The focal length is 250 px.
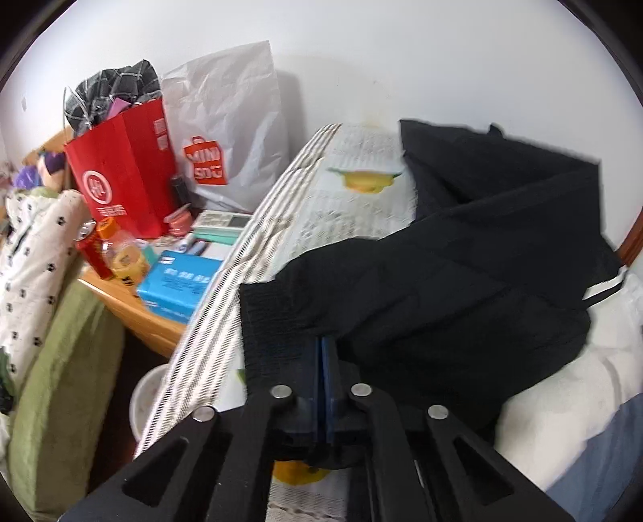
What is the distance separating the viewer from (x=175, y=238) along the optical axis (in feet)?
1.38

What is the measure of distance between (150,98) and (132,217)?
9.26 inches

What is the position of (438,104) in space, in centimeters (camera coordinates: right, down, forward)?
(21.4, -31.2, 32.1)

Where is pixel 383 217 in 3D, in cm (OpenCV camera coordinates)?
(5.9, -5.7, 21.6)

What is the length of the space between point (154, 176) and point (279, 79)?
298mm

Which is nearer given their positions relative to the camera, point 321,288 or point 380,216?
point 321,288

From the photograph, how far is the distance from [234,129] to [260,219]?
0.788 ft

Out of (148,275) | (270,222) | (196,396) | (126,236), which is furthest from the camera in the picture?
(148,275)

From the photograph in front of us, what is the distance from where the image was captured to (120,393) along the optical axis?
506 millimetres

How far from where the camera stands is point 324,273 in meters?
0.14

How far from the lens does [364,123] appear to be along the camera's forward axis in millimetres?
391

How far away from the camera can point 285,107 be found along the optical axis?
15.63 inches

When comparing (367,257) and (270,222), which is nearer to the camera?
(367,257)

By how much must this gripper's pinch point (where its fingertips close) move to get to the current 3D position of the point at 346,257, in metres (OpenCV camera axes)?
(0.016, -0.047, 0.012)

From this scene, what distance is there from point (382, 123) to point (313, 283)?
40.1 cm

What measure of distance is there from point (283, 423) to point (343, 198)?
20.5 cm

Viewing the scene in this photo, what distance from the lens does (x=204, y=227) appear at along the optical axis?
42.1 cm

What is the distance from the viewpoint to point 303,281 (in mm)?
138

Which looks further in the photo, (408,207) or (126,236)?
(126,236)

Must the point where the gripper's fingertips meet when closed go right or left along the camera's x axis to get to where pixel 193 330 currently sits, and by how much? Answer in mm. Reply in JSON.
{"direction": "left", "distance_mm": 81}

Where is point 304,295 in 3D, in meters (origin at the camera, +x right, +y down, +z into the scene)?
(-0.008, 0.009, 0.135)

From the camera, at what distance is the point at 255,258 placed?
183 millimetres

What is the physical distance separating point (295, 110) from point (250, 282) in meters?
0.40

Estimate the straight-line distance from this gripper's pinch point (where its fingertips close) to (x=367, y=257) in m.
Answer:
0.06

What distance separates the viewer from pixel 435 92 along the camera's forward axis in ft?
1.01

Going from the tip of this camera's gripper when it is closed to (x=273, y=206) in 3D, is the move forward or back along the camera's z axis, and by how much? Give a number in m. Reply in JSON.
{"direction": "forward", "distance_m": 0.093}

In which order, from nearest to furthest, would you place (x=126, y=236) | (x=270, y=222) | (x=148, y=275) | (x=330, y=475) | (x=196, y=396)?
(x=330, y=475) → (x=196, y=396) → (x=270, y=222) → (x=126, y=236) → (x=148, y=275)
